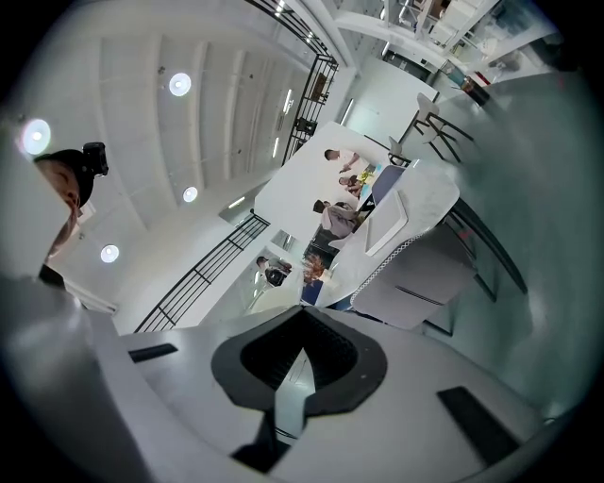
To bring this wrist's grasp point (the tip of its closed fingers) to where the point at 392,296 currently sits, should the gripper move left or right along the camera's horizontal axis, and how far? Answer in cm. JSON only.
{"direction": "right", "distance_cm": 27.3}

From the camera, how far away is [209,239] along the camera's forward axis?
168.93 inches

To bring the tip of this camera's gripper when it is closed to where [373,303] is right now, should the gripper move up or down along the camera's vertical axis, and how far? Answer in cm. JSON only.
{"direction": "down", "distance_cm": 14.8}

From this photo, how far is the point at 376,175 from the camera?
1.630 metres

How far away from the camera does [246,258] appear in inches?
171.56

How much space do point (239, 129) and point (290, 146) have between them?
89.60 inches

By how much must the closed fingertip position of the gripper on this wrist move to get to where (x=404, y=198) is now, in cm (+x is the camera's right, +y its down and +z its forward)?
(49.0, -24.3, 48.0)

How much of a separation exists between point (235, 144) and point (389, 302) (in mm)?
6890

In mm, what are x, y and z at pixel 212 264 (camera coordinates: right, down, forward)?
(-2735, 795, 3865)

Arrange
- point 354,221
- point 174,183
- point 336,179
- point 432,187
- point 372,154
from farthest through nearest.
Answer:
point 174,183 → point 336,179 → point 372,154 → point 354,221 → point 432,187

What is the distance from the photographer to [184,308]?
2.965m

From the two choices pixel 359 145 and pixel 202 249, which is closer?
pixel 359 145

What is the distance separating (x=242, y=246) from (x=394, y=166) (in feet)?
15.318

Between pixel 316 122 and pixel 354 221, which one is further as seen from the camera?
pixel 316 122

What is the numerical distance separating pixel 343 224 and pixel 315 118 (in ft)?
14.062

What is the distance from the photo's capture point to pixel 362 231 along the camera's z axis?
0.996m

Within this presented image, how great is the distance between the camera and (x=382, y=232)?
611 millimetres

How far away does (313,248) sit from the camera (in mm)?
4275

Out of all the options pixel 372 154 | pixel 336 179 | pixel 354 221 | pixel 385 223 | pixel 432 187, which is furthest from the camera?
pixel 336 179

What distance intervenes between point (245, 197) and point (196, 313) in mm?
4807

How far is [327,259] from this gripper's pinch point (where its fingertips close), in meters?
4.128

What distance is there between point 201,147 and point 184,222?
9.063ft

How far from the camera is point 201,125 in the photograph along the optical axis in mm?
3431

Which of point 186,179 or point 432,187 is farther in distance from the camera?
point 186,179

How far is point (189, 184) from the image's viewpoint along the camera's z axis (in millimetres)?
4392

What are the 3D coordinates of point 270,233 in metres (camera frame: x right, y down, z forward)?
(-1.197, -0.180, 5.114)

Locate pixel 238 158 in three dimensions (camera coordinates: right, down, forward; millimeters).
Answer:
(-2874, -3564, 5518)
